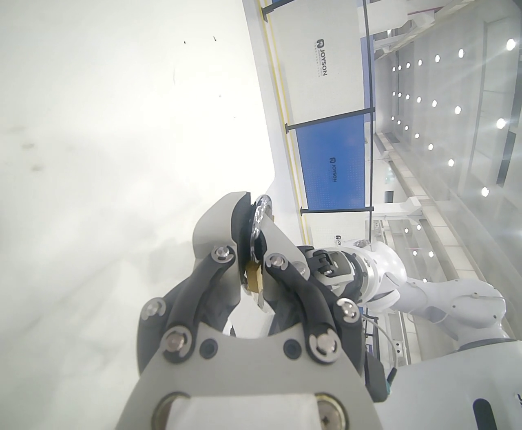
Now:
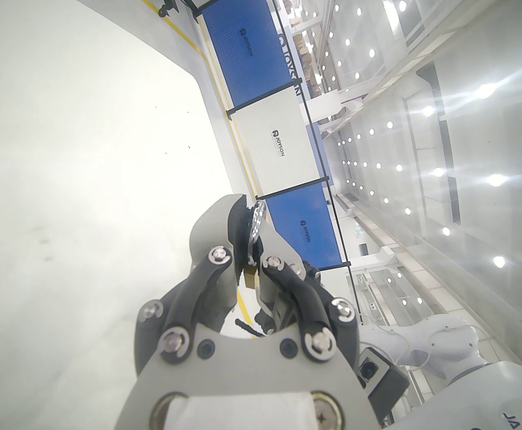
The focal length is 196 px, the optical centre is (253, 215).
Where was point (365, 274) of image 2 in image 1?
[383, 221]
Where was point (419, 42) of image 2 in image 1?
out of view
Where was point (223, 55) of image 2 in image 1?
out of view
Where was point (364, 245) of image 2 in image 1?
[391, 192]
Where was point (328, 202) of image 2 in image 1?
[366, 141]
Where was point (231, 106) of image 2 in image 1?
[269, 2]
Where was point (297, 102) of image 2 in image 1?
[355, 5]
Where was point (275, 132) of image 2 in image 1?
[321, 41]
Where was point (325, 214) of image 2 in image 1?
[360, 154]
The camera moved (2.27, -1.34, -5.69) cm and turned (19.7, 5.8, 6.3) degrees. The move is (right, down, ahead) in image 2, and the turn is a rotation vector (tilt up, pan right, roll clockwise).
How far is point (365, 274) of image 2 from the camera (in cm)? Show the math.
Match in image 1: (383, 221)
Lens distortion: small
Without the rotation = (383, 221) rotated by (-19.7, -5.8, -6.3) degrees = (366, 276)
Disparity in y = 276 − 274 = 2 px, too small to triangulate
Depth ≈ 706.7 cm
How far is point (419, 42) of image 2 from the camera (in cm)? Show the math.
Match in image 1: out of view, so can't triangulate
Depth ≈ 414.2 cm
